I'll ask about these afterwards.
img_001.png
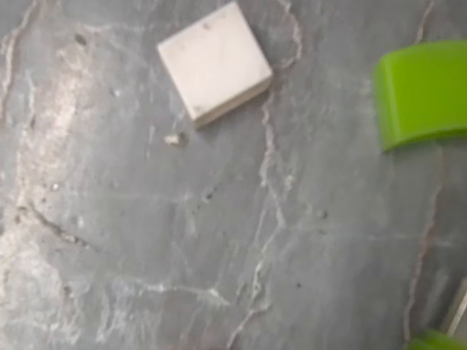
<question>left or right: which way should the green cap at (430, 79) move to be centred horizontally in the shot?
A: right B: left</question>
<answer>B</answer>
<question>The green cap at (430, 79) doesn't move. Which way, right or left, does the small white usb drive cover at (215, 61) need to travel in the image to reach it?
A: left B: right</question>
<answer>B</answer>
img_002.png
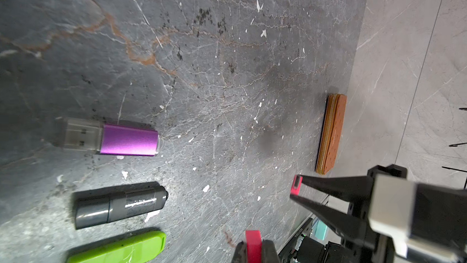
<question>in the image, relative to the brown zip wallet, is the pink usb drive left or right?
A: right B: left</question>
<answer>B</answer>
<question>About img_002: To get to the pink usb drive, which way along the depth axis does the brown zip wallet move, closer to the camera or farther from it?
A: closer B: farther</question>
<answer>A</answer>
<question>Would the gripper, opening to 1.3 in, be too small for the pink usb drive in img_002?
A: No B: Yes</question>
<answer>A</answer>
